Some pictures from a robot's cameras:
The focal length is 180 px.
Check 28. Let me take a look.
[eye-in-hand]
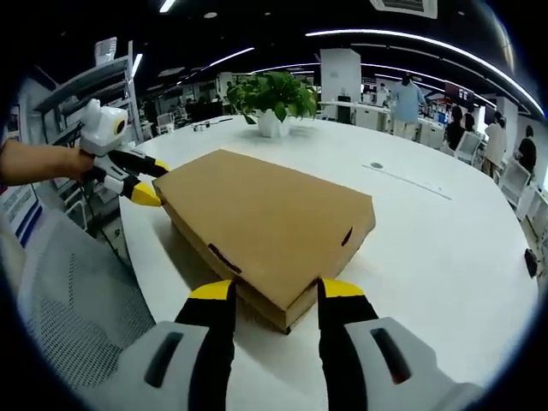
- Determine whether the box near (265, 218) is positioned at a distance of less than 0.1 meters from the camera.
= No
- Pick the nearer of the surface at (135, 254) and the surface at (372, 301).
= surface at (372, 301)
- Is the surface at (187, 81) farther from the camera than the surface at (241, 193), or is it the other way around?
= surface at (187, 81)
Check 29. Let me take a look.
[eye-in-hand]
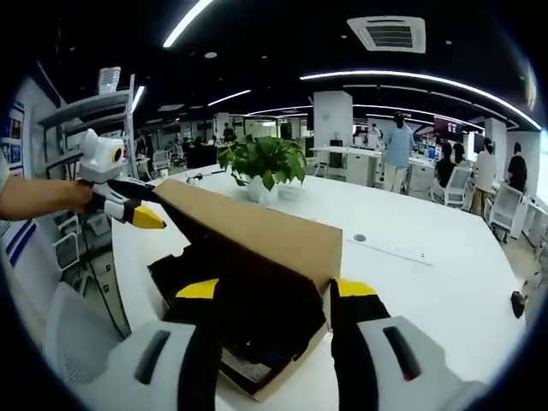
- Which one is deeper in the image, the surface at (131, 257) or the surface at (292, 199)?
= surface at (292, 199)
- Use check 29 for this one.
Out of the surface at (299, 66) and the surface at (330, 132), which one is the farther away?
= surface at (330, 132)
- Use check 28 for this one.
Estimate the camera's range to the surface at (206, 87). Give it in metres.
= 5.263
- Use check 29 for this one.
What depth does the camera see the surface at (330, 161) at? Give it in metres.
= 4.699
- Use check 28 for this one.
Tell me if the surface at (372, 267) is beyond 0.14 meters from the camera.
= Yes
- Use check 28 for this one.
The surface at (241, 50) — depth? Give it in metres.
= 4.039
